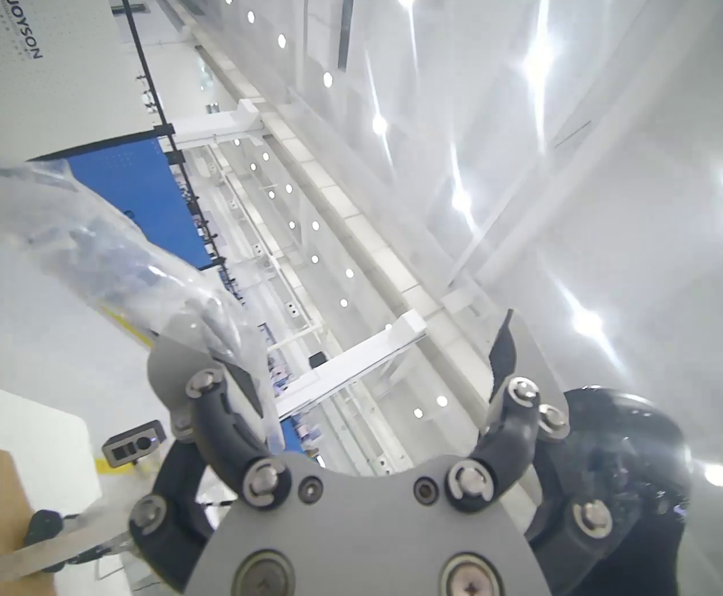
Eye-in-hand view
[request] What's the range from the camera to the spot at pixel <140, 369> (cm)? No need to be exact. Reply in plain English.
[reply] Maybe 264 cm.
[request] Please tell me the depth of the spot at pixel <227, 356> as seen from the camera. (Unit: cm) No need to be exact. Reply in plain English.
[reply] Around 9 cm.
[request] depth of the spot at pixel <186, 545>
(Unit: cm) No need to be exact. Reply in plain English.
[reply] Maybe 6 cm.
